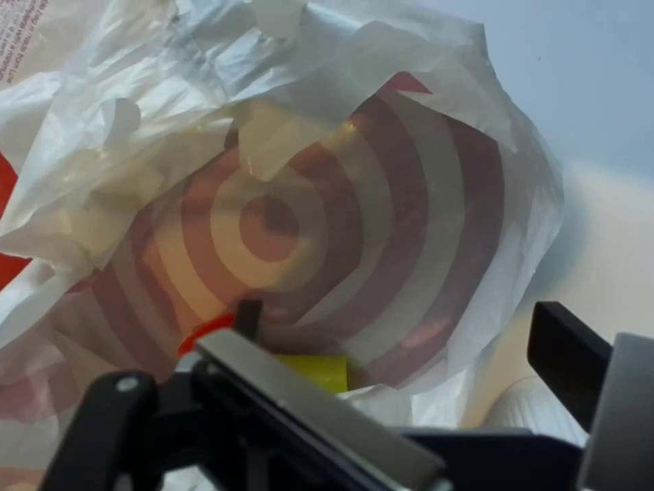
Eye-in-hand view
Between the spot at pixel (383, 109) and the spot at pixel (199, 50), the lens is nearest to the spot at pixel (199, 50).
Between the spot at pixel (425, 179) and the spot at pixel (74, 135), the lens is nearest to the spot at pixel (74, 135).
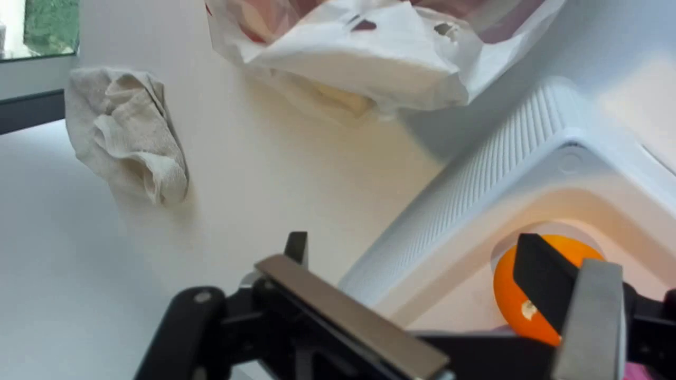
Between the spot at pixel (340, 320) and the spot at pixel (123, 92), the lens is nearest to the spot at pixel (340, 320).
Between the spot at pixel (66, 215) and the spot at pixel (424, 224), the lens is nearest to the spot at pixel (424, 224).
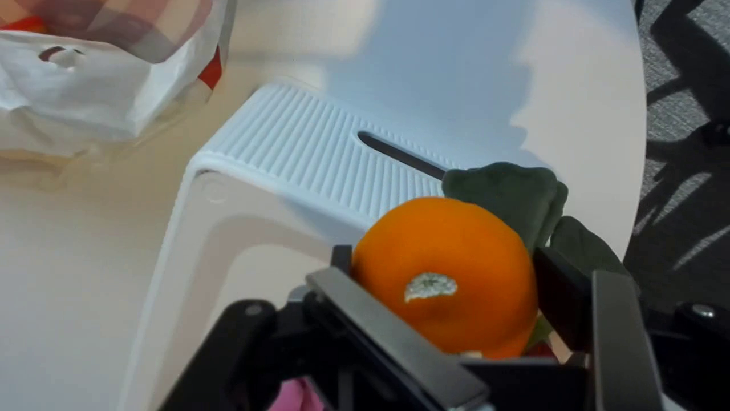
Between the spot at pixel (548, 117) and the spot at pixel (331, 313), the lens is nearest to the spot at pixel (331, 313).
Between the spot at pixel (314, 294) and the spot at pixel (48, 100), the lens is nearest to the spot at pixel (314, 294).
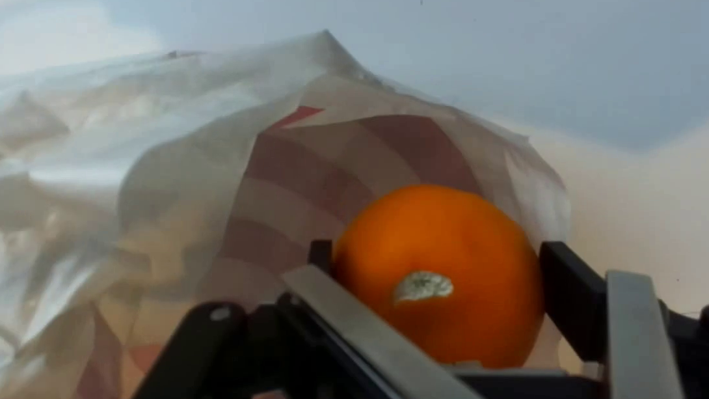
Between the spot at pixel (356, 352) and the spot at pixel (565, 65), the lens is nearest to the spot at pixel (356, 352).
